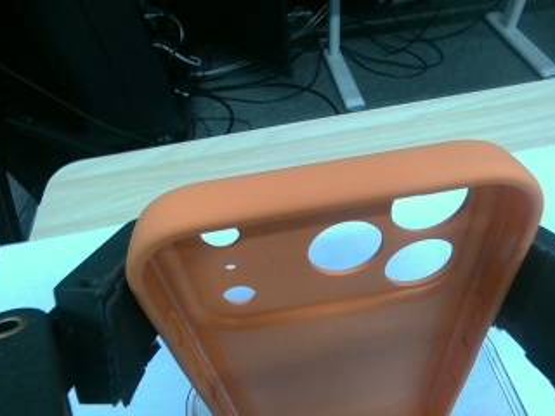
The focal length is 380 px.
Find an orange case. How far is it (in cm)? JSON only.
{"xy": [349, 342], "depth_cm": 9.5}
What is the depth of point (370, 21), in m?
1.705
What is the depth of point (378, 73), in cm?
146.8
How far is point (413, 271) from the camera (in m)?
0.211
